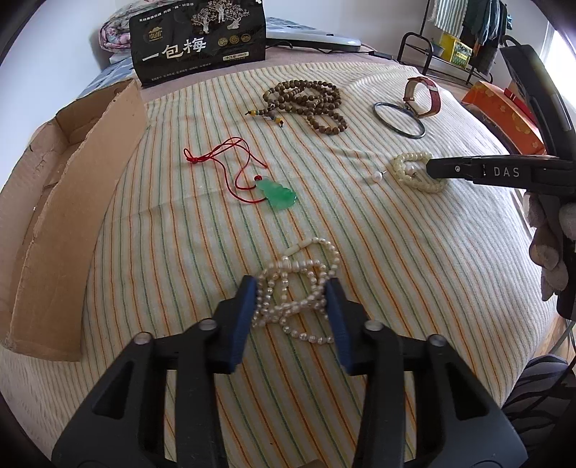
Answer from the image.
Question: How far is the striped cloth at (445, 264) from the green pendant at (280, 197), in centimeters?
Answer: 12.6 cm

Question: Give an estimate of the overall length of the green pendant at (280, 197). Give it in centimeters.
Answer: 2.8 cm or so.

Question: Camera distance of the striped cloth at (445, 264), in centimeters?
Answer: About 12.8 cm from the camera.

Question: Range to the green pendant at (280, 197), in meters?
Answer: Looks like 0.146 m.

